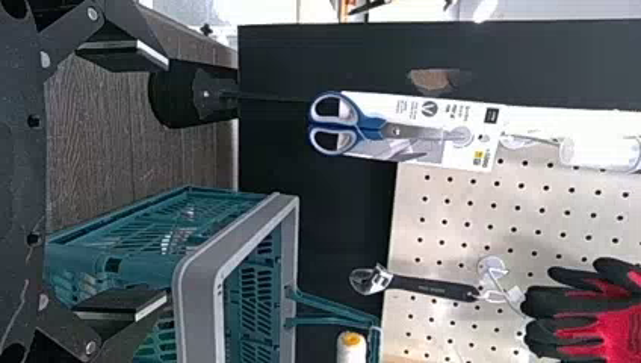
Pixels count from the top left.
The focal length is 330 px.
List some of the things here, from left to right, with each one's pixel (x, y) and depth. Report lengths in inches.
1. teal plastic basket: [144, 242], 10.5 in
2. black cylindrical object: [188, 94], 16.2 in
3. blue handled scissors: [337, 124], 14.6 in
4. white pegboard: [535, 214], 16.4 in
5. red black work glove: [596, 318], 12.7 in

